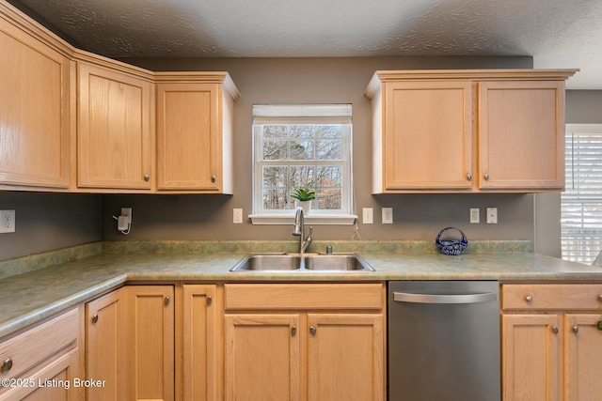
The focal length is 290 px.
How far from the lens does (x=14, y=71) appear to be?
4.05 feet

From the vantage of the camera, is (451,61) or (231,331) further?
(451,61)

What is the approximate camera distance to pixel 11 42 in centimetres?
123

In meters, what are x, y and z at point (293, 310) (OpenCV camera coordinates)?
(-0.04, 0.59, 1.56)

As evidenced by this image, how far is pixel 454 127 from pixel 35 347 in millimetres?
2320

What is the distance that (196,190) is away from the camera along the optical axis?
1.92 meters

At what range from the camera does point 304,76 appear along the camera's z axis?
2262mm

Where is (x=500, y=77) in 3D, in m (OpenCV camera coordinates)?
(1.28, -0.79, 1.88)

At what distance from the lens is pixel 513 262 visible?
1836 millimetres

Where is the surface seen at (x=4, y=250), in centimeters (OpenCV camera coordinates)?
(-151, 25, 149)

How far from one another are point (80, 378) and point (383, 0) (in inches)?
94.2

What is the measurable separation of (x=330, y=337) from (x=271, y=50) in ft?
6.45

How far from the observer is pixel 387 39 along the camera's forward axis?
2.03 metres

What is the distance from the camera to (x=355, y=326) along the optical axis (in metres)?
1.55

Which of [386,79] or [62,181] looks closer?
[62,181]

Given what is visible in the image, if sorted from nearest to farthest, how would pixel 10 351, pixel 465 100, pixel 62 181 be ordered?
pixel 10 351 → pixel 62 181 → pixel 465 100

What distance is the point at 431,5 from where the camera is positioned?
66.3 inches

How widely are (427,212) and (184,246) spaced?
1851 mm

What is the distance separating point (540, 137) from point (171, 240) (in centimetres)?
263

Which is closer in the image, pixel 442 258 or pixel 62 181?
pixel 62 181

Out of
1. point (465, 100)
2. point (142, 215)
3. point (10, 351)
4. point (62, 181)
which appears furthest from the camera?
point (142, 215)

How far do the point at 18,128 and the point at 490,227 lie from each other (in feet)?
9.45

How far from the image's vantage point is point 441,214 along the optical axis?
2.23m
